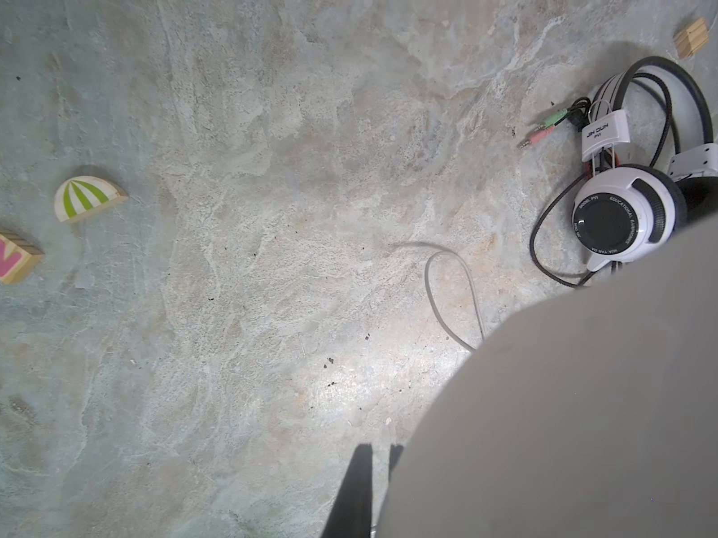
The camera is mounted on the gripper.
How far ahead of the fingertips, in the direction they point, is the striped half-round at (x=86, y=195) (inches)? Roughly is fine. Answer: 8 in
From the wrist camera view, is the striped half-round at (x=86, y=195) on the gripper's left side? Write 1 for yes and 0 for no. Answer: 1
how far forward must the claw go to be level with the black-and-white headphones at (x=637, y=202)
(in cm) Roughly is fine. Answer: 24 cm
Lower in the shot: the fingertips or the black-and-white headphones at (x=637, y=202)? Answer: the fingertips
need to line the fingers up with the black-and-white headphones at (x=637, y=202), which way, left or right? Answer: right
